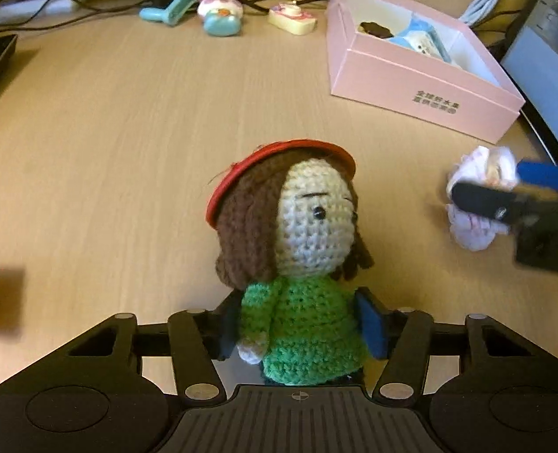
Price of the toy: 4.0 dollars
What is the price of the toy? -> 4.0 dollars
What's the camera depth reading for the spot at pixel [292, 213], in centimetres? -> It's 11.8 centimetres away.
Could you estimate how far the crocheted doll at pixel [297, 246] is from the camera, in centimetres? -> 11.9 centimetres from the camera.
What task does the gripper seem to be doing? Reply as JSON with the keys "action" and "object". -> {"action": "grasping", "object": "doll"}
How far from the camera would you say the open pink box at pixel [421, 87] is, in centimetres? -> Roughly 26.1 centimetres.
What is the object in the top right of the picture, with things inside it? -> It is an open pink box.
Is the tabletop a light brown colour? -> Yes, it is.
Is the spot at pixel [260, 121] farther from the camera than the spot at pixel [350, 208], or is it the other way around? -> The spot at pixel [260, 121], I'd say.
